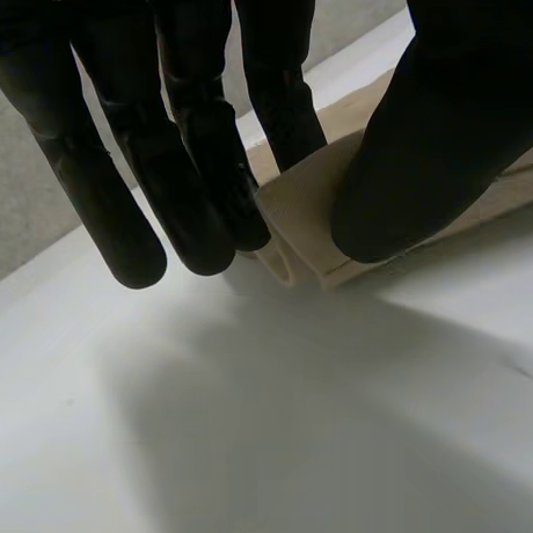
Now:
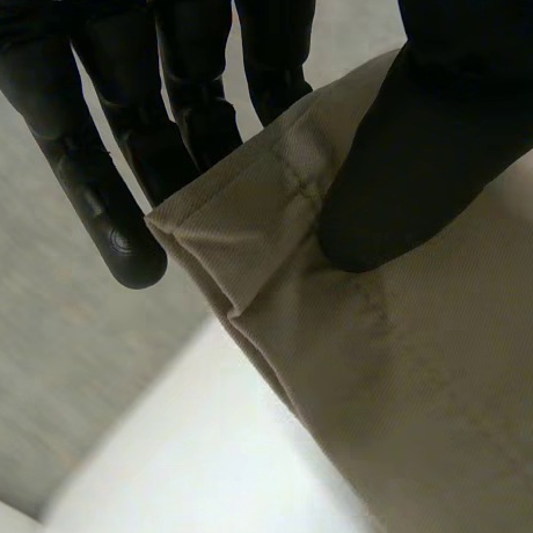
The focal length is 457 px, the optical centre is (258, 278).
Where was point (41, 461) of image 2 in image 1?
out of view
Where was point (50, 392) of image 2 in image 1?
out of view
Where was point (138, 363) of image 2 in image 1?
out of view
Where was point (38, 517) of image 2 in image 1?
out of view
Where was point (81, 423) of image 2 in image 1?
out of view
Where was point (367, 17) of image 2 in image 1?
out of view
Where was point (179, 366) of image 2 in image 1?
out of view
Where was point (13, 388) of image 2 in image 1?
out of view
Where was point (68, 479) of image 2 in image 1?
out of view
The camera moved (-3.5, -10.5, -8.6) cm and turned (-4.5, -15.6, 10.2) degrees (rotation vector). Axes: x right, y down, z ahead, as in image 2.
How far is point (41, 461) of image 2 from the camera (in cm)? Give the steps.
In image 1: out of view, so can't triangulate
Depth by eye ≈ 62.0 cm
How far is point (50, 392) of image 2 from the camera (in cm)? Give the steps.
In image 1: out of view, so can't triangulate
Depth by eye ≈ 60.7 cm
